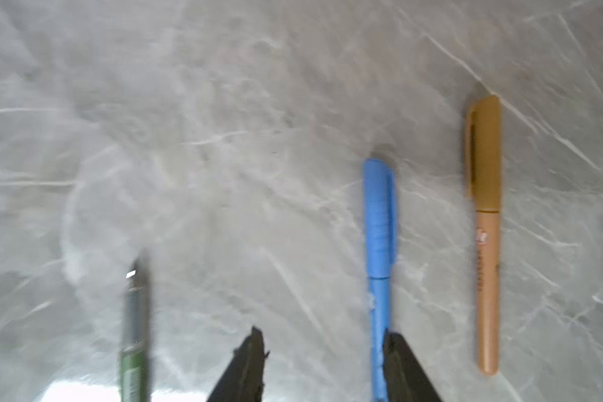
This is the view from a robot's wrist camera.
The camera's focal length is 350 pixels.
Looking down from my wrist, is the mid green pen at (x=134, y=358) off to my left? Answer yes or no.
yes

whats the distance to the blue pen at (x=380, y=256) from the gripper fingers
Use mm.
91

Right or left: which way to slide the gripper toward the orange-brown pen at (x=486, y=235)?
right

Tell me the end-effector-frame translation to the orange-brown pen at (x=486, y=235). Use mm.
90 right, 29 down, 83 forward

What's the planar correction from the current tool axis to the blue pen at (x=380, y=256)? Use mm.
33 right, 36 down

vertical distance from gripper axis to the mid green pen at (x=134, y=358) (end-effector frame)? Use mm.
80 down

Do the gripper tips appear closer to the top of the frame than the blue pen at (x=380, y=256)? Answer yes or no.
no

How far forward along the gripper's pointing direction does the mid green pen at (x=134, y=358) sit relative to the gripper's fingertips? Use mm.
56

